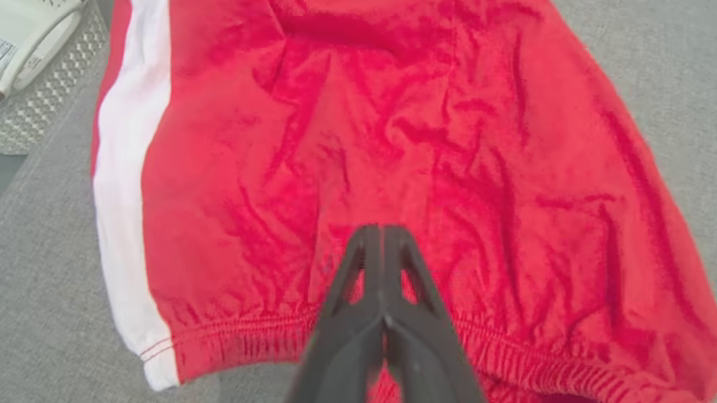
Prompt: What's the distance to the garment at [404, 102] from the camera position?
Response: 21.6cm

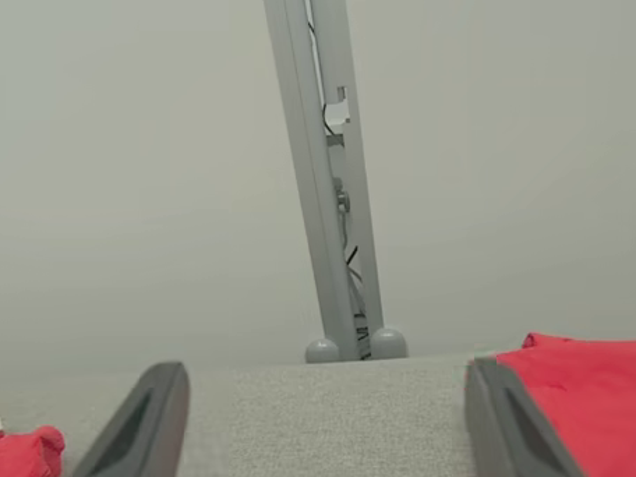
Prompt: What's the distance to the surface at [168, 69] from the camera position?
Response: 67.7cm

